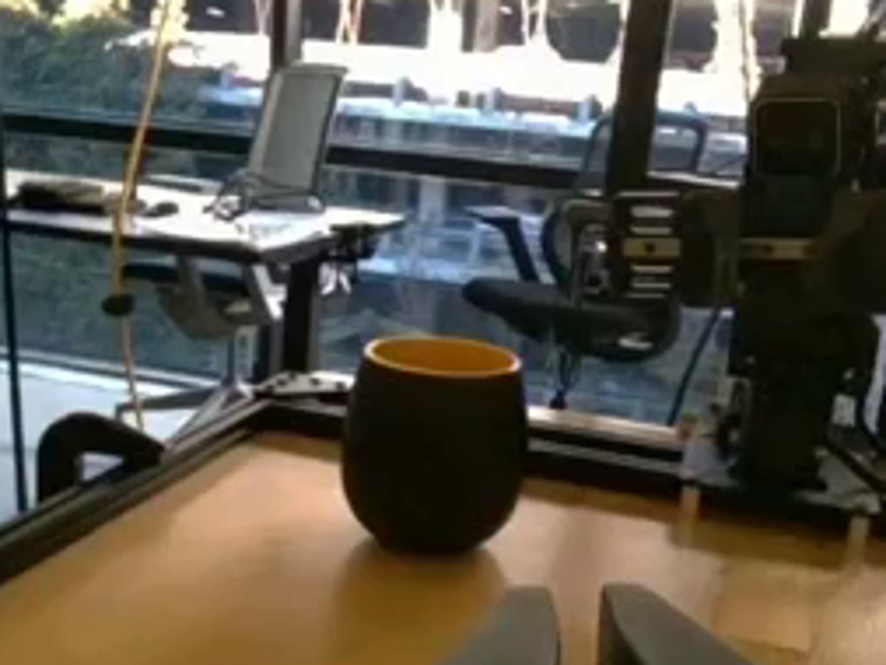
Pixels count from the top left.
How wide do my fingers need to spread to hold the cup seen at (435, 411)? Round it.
About 10 cm
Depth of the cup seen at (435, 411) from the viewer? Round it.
About 59 cm
